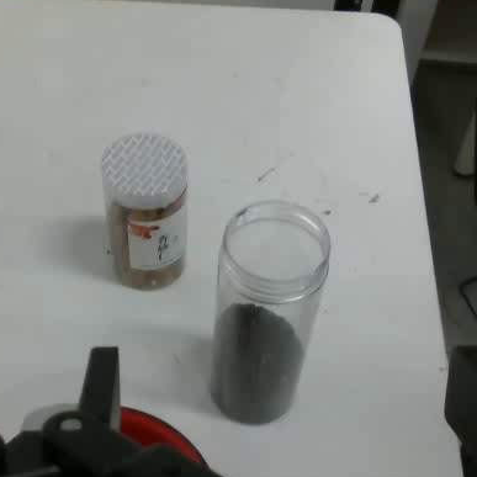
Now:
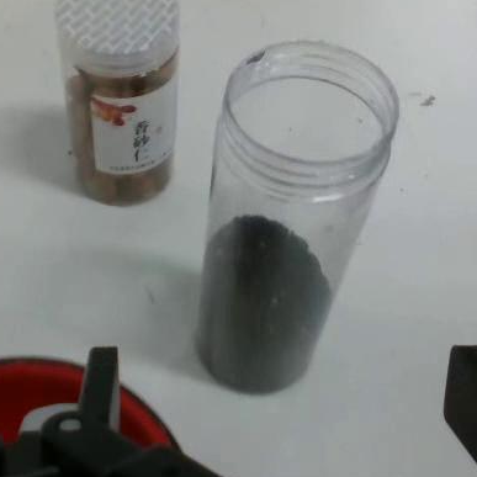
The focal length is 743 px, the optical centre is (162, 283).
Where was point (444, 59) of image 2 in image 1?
[385, 165]
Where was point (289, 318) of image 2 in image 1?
[273, 372]
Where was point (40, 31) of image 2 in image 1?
[77, 156]
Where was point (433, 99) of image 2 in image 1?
[377, 197]
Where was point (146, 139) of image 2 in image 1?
[166, 246]
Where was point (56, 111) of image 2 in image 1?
[96, 220]
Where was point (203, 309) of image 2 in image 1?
[215, 367]
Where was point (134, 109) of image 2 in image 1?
[158, 227]
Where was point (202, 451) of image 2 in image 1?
[219, 468]
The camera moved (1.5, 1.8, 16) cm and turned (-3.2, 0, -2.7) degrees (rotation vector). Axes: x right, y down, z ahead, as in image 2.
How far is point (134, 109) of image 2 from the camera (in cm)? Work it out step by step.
Same point in image 1: (158, 227)
Lens distortion: small
Without the rotation = (158, 227) rotated by (3.2, 0, 2.7) degrees = (162, 185)
Shift in y = 185 - 109 = 76 px
Pixels from centre = 185 - 283 = -98 px
Depth = (focal length * move down - pixels from centre * move ahead) / shift = (743 * 1.8 - (-98) * 16) / 76 = (1337.4 - (-1568)) / 76 = 2905.4 / 76 = 38.2 cm
